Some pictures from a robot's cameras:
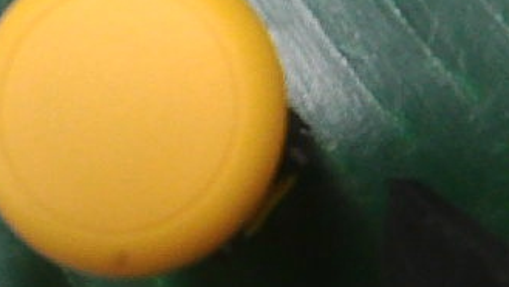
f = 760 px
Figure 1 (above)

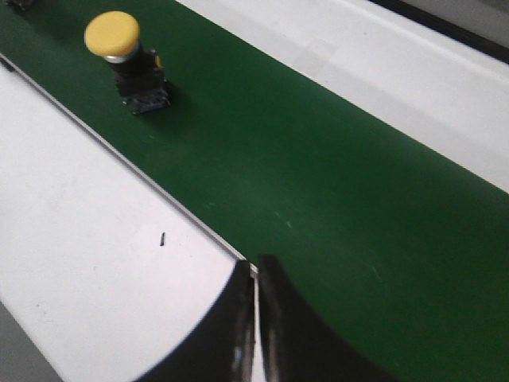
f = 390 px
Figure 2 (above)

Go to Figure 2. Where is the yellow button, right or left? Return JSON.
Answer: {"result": "left"}
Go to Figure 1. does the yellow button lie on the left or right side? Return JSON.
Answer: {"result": "left"}
